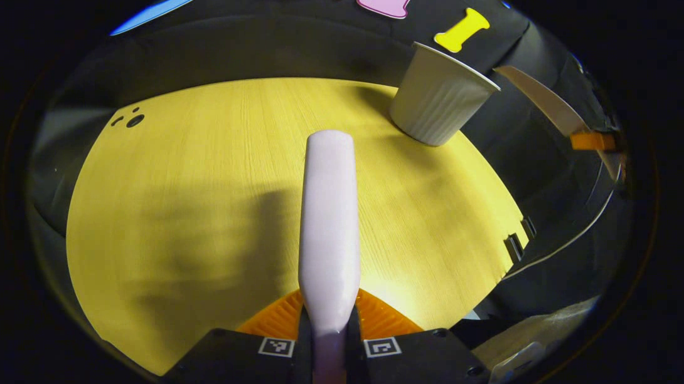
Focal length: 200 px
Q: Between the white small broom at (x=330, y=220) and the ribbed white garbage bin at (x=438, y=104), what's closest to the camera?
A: white small broom
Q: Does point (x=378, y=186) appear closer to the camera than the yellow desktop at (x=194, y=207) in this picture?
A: No
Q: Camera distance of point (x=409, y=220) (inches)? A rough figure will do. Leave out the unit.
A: 12
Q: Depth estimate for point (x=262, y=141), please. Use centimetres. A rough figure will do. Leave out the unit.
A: 32
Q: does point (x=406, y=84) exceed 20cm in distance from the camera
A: Yes
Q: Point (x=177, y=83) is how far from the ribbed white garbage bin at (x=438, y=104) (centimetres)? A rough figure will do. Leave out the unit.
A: 64
